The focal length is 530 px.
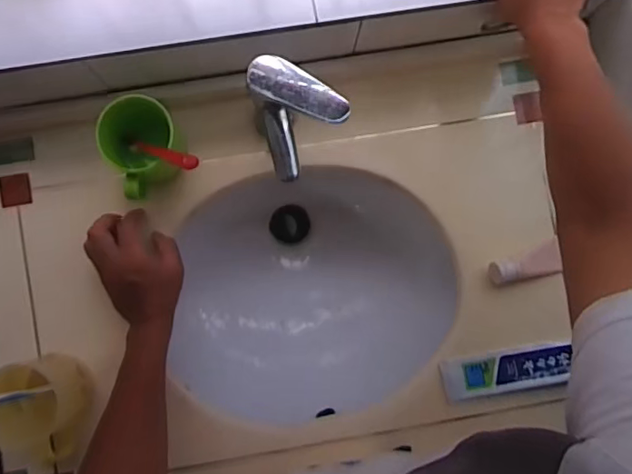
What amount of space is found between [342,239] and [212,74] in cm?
32.1

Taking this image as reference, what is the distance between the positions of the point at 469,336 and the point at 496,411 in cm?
9.6

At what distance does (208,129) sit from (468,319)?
1.351ft

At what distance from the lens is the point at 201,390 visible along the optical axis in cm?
74.7

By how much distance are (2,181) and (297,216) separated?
402 mm

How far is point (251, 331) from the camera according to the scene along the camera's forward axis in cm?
79.5

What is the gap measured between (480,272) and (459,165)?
5.66 inches

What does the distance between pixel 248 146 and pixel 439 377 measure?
1.272 feet

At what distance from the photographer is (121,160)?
606 mm

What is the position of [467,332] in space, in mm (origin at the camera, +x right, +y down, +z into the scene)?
(190, 120, 669)

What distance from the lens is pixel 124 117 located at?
574mm

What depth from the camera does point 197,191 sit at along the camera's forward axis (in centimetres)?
69.1

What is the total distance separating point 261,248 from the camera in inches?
32.60

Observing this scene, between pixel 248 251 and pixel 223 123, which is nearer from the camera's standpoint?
pixel 223 123

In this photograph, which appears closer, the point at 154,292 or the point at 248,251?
the point at 154,292

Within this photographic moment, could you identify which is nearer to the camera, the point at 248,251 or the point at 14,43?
the point at 14,43

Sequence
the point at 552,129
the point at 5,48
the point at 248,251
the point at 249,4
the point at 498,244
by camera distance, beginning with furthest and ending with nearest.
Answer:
the point at 248,251 → the point at 249,4 → the point at 498,244 → the point at 5,48 → the point at 552,129

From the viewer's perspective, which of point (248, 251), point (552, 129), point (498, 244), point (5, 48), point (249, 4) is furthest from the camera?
point (248, 251)

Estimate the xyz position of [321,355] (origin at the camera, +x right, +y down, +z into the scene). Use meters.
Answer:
(0.009, 0.180, 0.810)

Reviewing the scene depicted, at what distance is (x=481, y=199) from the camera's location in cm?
68.6

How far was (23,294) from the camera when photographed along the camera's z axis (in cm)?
64.2

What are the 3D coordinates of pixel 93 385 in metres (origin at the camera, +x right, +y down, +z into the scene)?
(-0.263, 0.175, 0.628)

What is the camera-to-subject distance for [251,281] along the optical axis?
0.816 m
